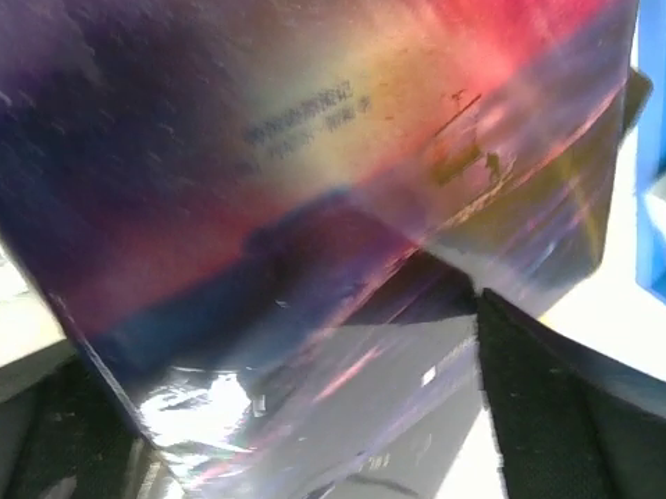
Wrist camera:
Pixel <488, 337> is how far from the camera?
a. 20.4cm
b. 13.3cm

b. 13.3cm

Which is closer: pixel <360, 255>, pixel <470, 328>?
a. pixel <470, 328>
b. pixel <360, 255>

b. pixel <360, 255>

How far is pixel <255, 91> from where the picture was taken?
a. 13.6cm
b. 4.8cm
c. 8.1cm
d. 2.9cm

c. 8.1cm

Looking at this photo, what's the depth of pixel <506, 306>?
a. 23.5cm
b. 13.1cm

b. 13.1cm

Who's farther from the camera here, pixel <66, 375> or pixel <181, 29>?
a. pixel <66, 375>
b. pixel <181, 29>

a. pixel <66, 375>

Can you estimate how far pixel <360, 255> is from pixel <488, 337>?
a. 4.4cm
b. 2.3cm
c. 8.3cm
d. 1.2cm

a. 4.4cm

